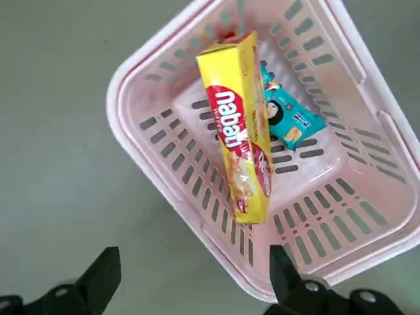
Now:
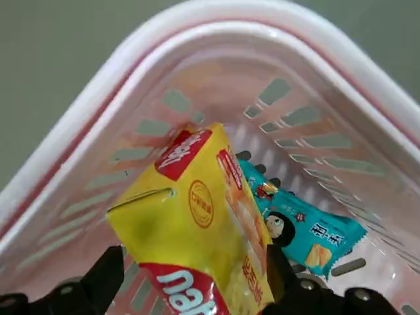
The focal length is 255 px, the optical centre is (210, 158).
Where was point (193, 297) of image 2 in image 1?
[231, 108]
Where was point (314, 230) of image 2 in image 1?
[295, 116]
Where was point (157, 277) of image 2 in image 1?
[216, 94]
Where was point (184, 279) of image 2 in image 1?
[229, 97]
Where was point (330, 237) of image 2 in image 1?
[303, 123]
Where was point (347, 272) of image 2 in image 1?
[309, 157]
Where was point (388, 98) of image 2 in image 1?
[340, 14]
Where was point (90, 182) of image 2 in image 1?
[193, 38]
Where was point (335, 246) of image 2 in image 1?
[304, 129]
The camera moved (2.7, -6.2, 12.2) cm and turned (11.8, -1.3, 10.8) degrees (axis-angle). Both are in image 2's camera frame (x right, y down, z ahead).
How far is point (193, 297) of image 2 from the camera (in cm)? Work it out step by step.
Same point in image 1: (231, 108)
Lens distortion: small
Without the rotation = (231, 108) rotated by (-11.8, 1.3, -10.8) degrees = (232, 157)
Parallax in y = 157 - 297 = -140 px
Pixels from centre = 157 - 158 = -1 px
Depth = (focal length * move down - pixels from centre * move ahead) / parallax = (255 * (-6.2) - (-1) * 12.2) / (-140) = (-1581 - (-12.2)) / (-140) = -1568.8 / (-140) = 11.2 cm
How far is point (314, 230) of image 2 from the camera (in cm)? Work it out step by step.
Same point in image 1: (295, 116)
Lens distortion: small
Without the rotation = (295, 116) rotated by (-11.8, 1.3, -10.8) degrees = (295, 153)
Parallax in y = 153 - 230 = -77 px
Pixels from centre = 153 - 158 = -5 px
Depth = (focal length * move down - pixels from centre * move ahead) / parallax = (255 * (-6.2) - (-5) * 12.2) / (-77) = (-1581 - (-61)) / (-77) = -1520 / (-77) = 19.7 cm
